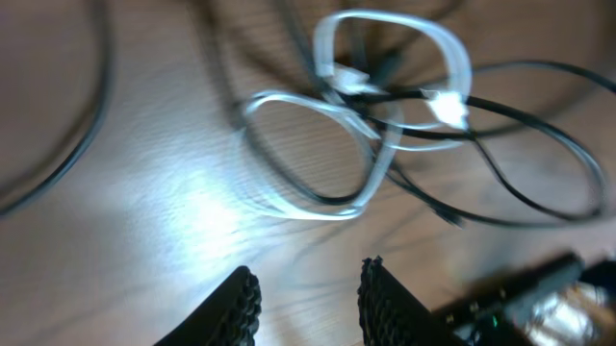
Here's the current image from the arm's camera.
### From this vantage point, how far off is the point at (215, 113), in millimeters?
195

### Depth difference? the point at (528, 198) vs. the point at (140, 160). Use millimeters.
186

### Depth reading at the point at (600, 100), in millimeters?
346

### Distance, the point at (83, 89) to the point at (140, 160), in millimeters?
48

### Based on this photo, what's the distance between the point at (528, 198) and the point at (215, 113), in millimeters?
378

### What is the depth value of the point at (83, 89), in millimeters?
163

